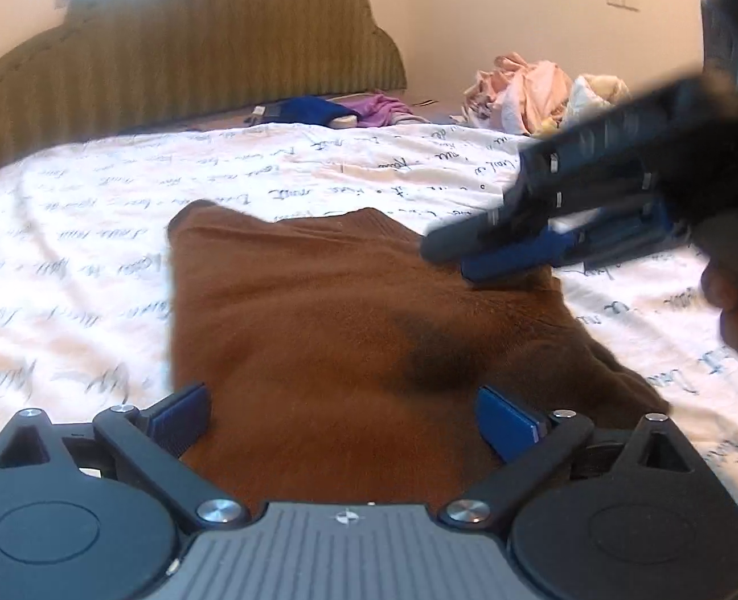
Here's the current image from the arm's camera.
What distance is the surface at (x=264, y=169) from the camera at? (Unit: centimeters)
Roughly 47.3cm
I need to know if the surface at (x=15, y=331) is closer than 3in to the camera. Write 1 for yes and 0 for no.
0
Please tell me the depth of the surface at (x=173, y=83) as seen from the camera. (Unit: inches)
Roughly 39.5in
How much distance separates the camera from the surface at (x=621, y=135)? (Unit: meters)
Roughly 0.102m
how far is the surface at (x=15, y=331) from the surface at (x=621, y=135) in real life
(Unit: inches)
Roughly 12.4in
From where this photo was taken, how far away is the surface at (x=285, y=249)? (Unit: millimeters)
Roughly 267mm
